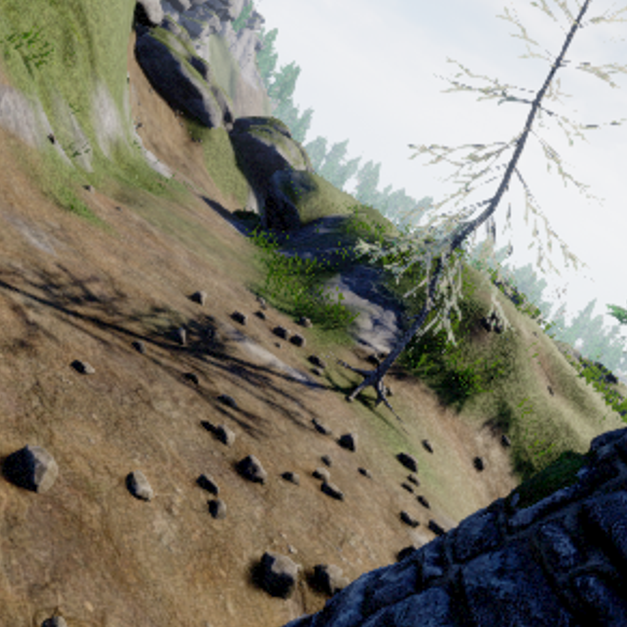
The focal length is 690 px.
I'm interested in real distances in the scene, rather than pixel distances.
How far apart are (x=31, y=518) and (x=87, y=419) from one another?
163 centimetres

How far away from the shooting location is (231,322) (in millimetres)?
11728

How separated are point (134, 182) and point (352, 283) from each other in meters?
7.55

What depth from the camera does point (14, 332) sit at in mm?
6610

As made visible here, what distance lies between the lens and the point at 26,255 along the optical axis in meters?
8.58

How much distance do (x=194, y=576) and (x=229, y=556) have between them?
493mm

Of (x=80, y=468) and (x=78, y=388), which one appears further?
(x=78, y=388)

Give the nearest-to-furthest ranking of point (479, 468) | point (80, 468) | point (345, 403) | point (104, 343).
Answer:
point (80, 468)
point (104, 343)
point (345, 403)
point (479, 468)

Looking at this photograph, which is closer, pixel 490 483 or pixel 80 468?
pixel 80 468

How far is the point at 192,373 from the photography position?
8340 millimetres

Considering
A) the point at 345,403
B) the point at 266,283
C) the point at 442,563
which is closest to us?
the point at 442,563

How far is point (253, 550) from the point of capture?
6.05 meters

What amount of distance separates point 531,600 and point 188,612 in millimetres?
2210

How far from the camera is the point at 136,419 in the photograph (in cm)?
665

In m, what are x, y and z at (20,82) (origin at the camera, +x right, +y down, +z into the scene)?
(-5.80, -4.53, 12.72)

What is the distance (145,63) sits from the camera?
36.5 m

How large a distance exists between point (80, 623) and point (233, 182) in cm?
3783

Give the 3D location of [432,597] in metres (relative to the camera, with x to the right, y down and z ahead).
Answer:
(0.64, 1.52, 4.29)

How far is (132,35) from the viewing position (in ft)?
96.6

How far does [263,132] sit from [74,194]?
3140 centimetres

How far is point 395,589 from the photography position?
4.58 metres

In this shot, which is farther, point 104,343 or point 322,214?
point 322,214

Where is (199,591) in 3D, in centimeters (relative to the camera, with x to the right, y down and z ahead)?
(-82, 185, 527)
